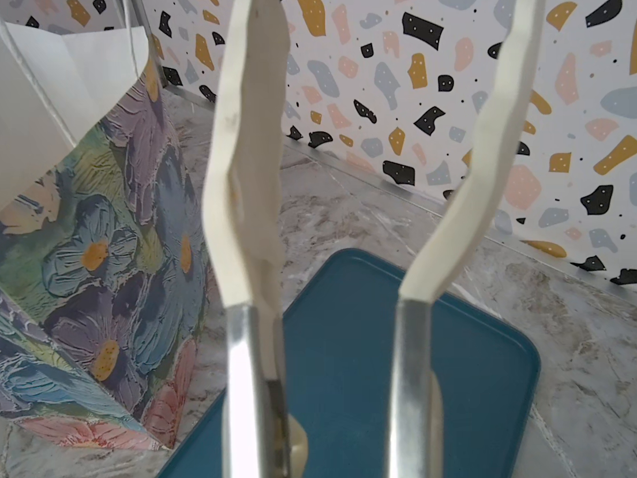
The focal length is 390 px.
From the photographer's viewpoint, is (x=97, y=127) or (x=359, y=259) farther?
(x=359, y=259)

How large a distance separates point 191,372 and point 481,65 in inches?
18.00

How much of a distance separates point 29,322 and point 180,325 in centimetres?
16.6

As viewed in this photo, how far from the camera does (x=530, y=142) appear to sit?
18.59 inches

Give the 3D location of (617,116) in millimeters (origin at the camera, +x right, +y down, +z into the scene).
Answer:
(313, -118, 404)

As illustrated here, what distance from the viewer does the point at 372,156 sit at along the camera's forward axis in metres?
0.618

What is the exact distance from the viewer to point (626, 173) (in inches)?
16.70

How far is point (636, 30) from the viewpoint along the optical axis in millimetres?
361

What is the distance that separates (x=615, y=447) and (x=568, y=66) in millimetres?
364

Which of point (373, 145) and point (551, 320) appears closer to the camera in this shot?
point (551, 320)

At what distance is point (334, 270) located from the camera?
494 millimetres

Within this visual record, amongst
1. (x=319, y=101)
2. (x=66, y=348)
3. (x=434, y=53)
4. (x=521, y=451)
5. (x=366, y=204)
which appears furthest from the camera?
(x=319, y=101)

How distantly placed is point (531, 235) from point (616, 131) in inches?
6.48

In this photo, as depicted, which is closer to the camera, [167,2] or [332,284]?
[332,284]

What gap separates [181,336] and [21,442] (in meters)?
0.181

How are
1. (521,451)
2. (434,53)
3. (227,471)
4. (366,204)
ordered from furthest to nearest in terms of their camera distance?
(366,204)
(434,53)
(521,451)
(227,471)

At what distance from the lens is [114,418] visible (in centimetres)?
31.9

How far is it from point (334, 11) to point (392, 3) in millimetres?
82

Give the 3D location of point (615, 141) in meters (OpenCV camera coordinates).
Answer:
(0.322, -0.096, 0.416)

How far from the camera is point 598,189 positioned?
1.483 feet

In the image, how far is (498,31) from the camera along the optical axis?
43.0cm

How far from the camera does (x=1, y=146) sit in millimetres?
298

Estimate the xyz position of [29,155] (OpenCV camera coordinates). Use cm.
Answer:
(-22.5, -5.9, 32.0)
